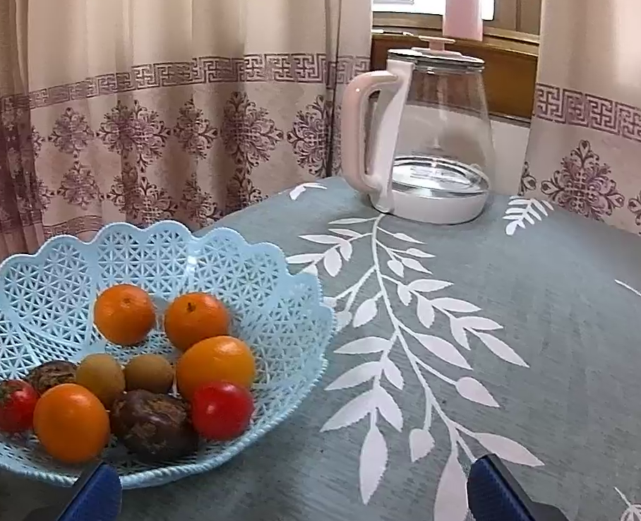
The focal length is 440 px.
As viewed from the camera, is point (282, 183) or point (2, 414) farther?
point (282, 183)

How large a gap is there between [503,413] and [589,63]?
20.55 inches

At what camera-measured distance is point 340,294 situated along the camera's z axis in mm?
326

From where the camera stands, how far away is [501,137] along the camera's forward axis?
630 mm

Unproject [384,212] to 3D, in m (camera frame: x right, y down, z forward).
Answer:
(0.074, -0.056, 0.501)

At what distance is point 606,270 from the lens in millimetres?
388

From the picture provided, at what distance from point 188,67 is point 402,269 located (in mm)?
654

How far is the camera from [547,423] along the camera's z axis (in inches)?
8.49

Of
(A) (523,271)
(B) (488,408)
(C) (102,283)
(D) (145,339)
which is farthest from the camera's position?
(A) (523,271)

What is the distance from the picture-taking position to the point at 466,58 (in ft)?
1.36

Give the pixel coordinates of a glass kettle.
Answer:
[428,140]

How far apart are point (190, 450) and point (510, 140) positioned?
0.63 meters

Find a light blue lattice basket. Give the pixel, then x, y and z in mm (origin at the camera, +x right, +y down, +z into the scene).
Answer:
(44, 296), at (-183, 17, 247)

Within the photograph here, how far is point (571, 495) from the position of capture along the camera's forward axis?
17.1cm

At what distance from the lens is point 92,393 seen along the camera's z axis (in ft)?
0.60

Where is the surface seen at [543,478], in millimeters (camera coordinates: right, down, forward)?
(118, 106, 182)

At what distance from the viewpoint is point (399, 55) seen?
1.407 ft

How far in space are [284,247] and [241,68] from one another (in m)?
0.50

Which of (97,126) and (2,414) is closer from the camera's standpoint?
(2,414)
